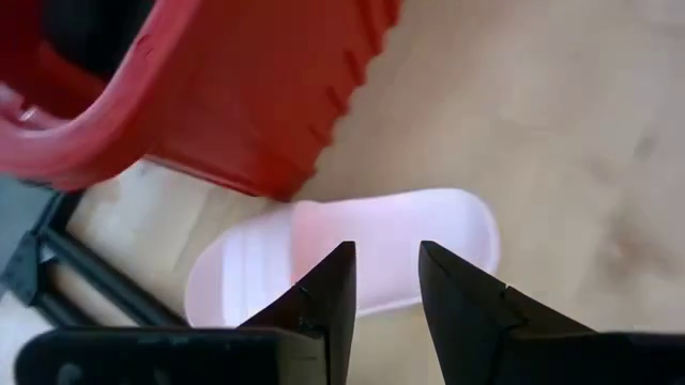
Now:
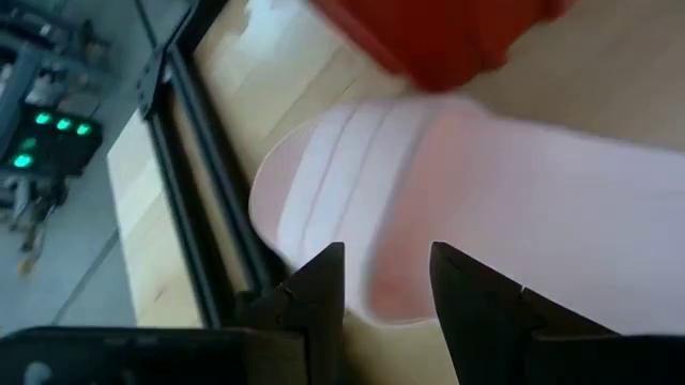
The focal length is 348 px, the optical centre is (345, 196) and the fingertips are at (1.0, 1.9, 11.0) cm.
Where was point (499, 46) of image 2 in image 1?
[308, 166]
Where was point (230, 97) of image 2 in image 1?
[125, 250]
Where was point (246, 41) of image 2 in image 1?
[125, 202]
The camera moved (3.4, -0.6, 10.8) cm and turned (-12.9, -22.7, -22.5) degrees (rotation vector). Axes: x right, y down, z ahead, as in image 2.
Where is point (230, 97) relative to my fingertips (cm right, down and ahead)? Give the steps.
Same point in image 1: (125, 250)
Lens distortion: small
Without the rotation = (125, 250) rotated by (12.9, 22.7, 22.5) degrees = (293, 118)
Disparity in x = 293 - 230 = 63 px
Pixels from centre = 293 - 345 = -52 px
Depth = (focal length × move right - pixels from centre × move ahead) / disparity = (348 × 3.4 - (-52) × 10.8) / 63 = (1183.2 - (-561.6)) / 63 = 1744.8 / 63 = 27.7 cm
Right of the camera = (x - centre x) × depth / focal length = (230 - 345) × 27.7 / 348 = -9.2 cm
Down from the camera = (y - centre y) × depth / focal length = (97 - 196) × 27.7 / 348 = -7.9 cm
From the fingertips = (right, down, depth) - fingertips = (-9.2, -7.9, 27.7) - (1.0, 1.9, 11.0) = (-10.2, -9.8, 16.7) cm
Would the fingertips close on that exact spot? no
